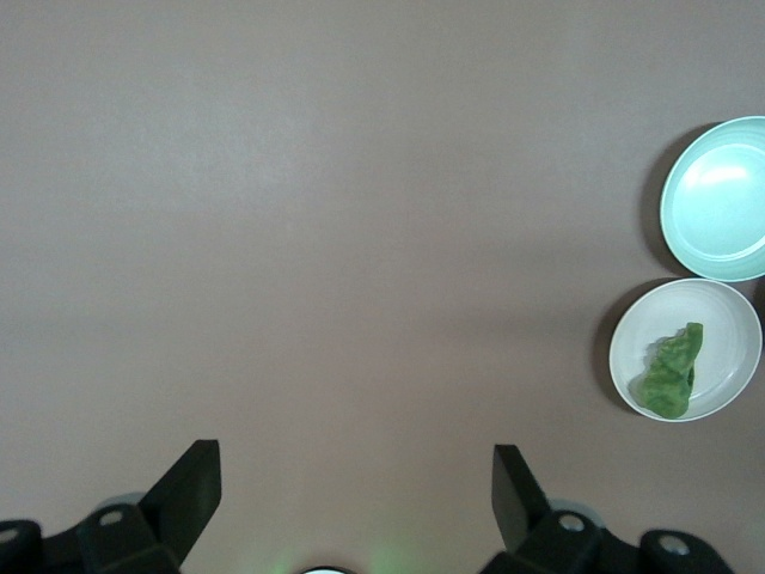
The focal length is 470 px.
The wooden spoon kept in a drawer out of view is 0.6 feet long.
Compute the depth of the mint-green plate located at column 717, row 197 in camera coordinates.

22.7 in.

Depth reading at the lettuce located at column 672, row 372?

23.6 in.

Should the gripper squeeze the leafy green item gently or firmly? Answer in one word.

Gently

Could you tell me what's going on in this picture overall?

Two dishes sit close together at the right side of a plain, pale surface, one mint-green and empty, the other white with a leafy green item on it. Black gripper parts reach in from the bottom edge. The rest of the surface is mostly bare.

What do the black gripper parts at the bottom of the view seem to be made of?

They look like they are made of black plastic, with metal fasteners.

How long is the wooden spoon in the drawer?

The wooden spoon is 0.6 feet long.

